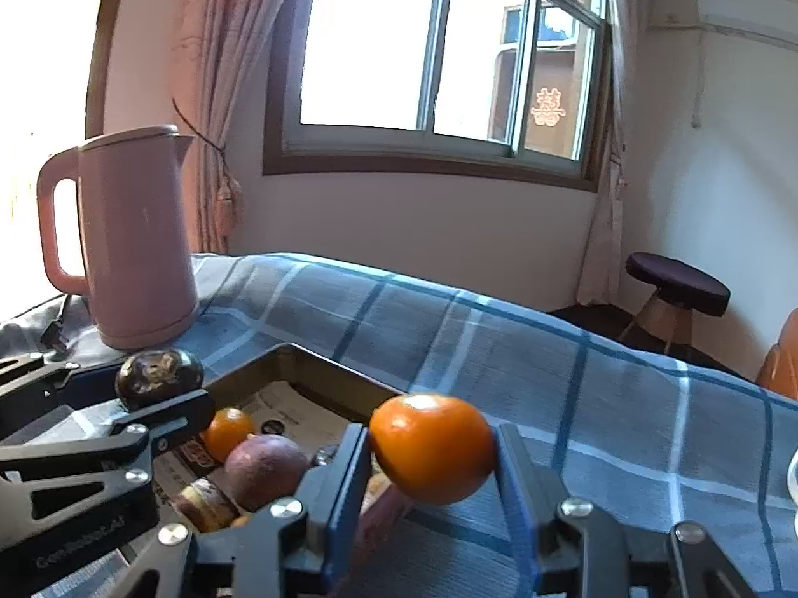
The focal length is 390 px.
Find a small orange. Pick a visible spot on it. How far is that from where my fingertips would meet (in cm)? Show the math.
Where the fingertips would meet: at (432, 442), depth: about 12.9 cm
Small orange: at (434, 444), depth: about 10.5 cm
Ahead = object depth - fingertip depth = 10.5 - 12.9 = -2.4 cm
Right of the fingertips: about 0.0 cm
Down from the fingertips: about -0.6 cm
Total distance = sqrt(ahead^2 + right^2 + down^2) = sqrt((-2.4)^2 + 0.0^2 + (-0.6)^2) = 2.5 cm
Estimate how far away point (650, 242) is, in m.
2.161
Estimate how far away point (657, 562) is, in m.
0.061
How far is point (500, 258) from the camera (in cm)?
181.7
